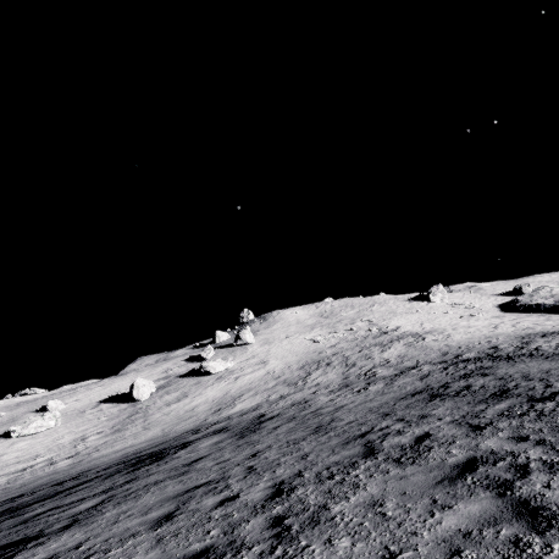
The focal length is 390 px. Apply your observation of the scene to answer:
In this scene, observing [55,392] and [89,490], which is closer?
[89,490]

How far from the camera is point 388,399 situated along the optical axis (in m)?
14.2

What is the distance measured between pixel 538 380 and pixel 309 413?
28.7ft

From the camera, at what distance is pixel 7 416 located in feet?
130

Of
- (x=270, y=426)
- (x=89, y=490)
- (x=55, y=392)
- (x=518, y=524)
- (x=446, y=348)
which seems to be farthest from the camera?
(x=55, y=392)

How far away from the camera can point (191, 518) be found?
250 inches

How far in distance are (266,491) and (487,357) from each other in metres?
16.3

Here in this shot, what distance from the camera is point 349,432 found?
33.3 ft

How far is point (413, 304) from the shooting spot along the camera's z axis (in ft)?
213

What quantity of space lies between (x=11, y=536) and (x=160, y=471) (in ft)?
13.9

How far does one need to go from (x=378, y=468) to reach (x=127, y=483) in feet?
27.8

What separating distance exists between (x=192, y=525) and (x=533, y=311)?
5719cm

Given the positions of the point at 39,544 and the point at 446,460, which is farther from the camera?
the point at 39,544

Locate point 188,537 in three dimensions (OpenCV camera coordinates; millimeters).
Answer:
(-1359, 3882, 5443)

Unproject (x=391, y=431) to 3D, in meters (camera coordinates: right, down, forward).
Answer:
(2.67, 3.69, 9.03)

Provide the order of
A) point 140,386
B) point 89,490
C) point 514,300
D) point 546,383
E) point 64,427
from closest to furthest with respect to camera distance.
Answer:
point 546,383, point 89,490, point 64,427, point 140,386, point 514,300

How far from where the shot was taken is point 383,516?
4.51 meters

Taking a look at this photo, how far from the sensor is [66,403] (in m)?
41.0

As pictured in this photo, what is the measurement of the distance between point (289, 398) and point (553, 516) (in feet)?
69.8

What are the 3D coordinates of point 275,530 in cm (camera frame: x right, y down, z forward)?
(-6, 339, 491)

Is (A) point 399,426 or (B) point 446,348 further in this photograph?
(B) point 446,348

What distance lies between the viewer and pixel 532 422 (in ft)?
22.5

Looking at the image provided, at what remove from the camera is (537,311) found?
51110 millimetres
